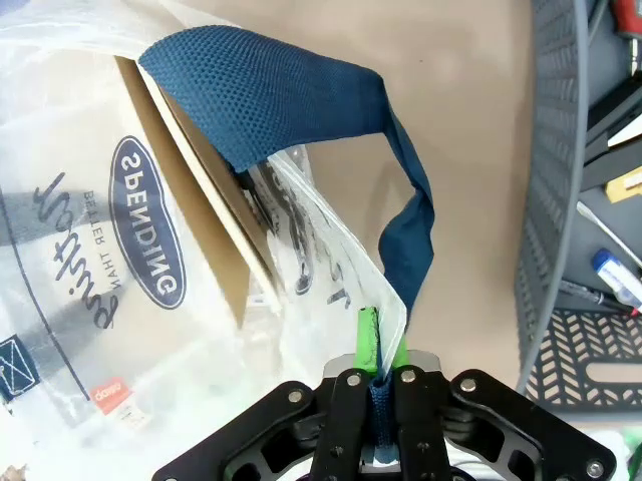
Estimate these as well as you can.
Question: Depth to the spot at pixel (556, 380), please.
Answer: 200 mm

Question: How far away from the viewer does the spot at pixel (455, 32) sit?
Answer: 227 mm

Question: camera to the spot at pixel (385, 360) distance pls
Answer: 111 mm

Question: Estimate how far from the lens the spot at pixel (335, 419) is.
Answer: 85 mm

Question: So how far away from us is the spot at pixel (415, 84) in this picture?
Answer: 255 mm

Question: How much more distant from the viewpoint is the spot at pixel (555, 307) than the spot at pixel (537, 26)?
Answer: 76 mm

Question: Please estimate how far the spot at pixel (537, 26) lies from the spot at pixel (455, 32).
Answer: 64 mm

